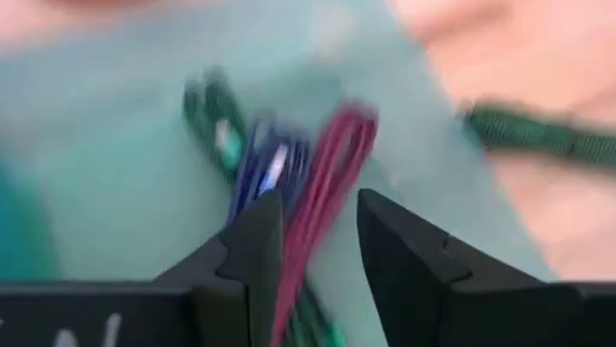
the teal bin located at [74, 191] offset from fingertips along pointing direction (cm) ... 7.7
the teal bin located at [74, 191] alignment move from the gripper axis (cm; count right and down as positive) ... (-11.9, 3.4)
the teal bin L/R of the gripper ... left
